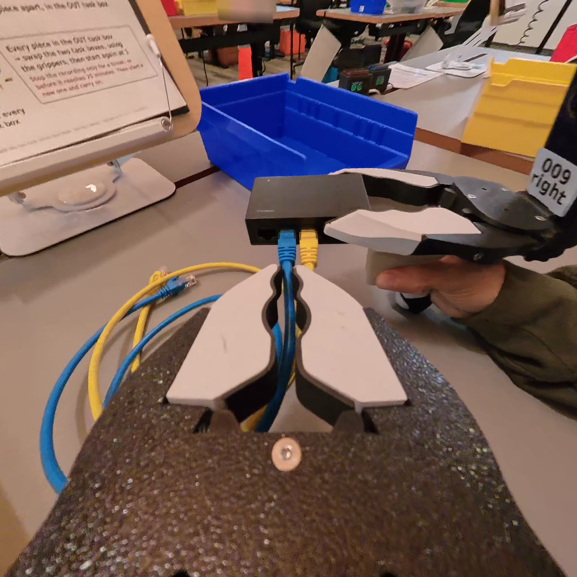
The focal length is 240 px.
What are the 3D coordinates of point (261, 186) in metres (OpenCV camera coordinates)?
(-0.019, -0.072, 0.170)

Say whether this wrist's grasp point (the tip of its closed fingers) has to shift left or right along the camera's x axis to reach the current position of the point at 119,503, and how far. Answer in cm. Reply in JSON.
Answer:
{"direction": "left", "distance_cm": 2.9}

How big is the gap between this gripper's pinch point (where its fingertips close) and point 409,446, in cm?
10.4

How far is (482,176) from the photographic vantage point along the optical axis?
431 mm

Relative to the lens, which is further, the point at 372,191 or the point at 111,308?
the point at 111,308

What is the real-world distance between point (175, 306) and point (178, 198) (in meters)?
0.207

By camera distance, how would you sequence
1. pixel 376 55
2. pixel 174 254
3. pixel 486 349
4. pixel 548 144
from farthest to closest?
pixel 376 55 → pixel 174 254 → pixel 486 349 → pixel 548 144

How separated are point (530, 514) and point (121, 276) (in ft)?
1.327

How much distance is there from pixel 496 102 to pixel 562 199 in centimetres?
41.2

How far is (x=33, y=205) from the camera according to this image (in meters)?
0.343

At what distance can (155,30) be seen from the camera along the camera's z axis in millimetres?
281

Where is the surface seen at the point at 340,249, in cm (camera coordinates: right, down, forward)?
(6.7, -5.0, 31.1)

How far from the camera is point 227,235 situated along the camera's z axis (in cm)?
32.5

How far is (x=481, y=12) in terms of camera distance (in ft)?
8.788

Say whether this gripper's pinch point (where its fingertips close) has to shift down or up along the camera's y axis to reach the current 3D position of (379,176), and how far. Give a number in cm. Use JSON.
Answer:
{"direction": "up", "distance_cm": 7.6}

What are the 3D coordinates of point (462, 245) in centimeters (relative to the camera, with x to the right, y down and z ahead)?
(10.0, -2.5, 13.9)

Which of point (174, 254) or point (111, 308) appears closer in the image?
point (111, 308)

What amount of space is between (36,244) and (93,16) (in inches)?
10.01

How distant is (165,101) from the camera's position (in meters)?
0.291

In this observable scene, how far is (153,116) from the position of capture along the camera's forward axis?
28.7 centimetres

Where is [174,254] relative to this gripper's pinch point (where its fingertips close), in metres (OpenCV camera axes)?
(-0.141, -0.032, 0.158)

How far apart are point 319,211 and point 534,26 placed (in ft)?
17.852

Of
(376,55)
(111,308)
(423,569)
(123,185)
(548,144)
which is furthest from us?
(376,55)

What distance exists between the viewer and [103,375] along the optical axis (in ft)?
0.686

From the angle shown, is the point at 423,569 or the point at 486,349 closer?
the point at 423,569

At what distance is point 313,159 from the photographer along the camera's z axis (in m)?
0.455

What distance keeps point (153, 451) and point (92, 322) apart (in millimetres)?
251
